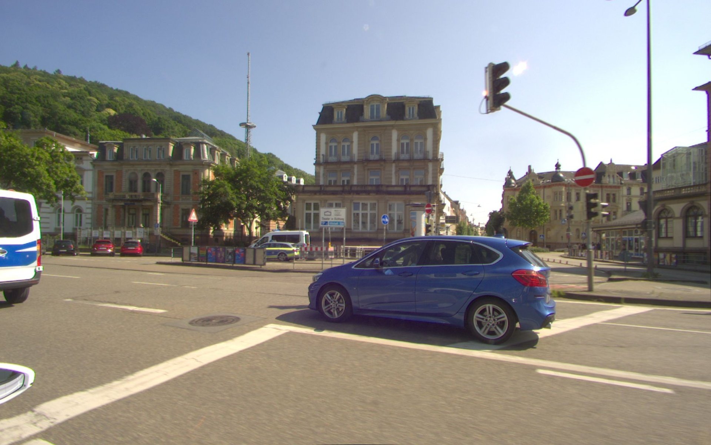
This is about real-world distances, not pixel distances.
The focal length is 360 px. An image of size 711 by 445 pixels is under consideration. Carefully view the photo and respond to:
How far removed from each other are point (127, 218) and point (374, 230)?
99.0 ft

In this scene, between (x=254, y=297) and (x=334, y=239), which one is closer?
(x=254, y=297)

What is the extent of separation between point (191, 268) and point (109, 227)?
1436 inches

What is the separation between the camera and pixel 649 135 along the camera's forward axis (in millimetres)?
16002

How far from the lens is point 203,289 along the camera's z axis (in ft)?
35.4

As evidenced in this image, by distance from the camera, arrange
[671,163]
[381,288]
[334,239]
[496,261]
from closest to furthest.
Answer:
[496,261] < [381,288] < [334,239] < [671,163]

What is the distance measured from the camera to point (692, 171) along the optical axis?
53.3 meters

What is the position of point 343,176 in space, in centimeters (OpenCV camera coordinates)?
(-175, -726, 5216)

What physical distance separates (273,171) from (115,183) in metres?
22.8

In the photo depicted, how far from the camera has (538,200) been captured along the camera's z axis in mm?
69566

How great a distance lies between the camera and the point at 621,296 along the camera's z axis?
10.3 meters

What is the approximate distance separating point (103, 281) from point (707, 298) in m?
18.2

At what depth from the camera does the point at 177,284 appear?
39.2 ft

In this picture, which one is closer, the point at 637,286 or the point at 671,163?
the point at 637,286

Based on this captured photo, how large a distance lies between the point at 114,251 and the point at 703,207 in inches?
1986

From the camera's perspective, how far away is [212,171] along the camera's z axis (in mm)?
46873

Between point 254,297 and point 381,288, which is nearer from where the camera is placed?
point 381,288

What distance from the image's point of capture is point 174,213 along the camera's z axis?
4613 cm

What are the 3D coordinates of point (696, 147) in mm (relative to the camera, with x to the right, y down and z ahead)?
(52195, -12086, 55673)

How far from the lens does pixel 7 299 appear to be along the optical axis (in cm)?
828

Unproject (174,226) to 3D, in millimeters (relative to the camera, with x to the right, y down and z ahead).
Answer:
(-22953, -413, 46115)

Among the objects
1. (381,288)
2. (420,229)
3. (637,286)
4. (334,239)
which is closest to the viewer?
(381,288)

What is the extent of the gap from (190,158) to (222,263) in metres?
29.8
